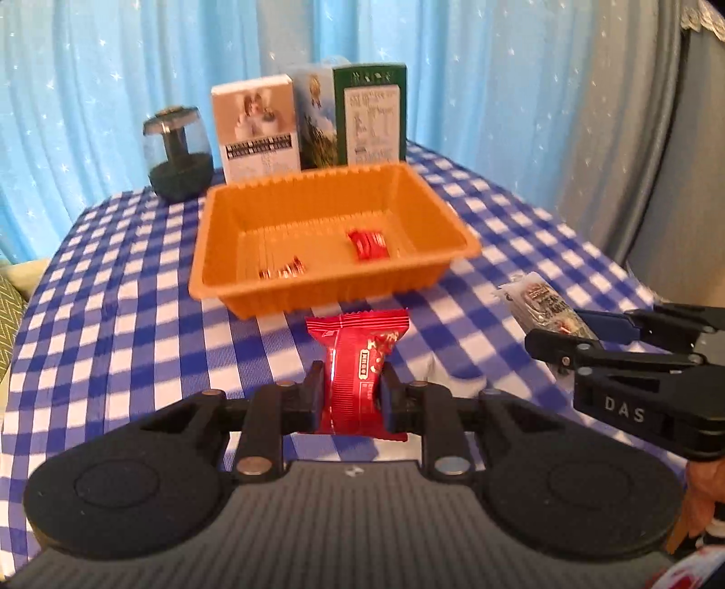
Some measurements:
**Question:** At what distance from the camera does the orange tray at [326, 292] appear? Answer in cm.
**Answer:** 31.5

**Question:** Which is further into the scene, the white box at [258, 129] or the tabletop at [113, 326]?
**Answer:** white box

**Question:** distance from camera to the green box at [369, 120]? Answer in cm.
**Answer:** 47.2

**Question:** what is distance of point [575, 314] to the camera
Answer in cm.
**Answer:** 18.7

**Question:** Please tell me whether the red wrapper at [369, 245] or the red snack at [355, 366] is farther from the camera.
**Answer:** red wrapper

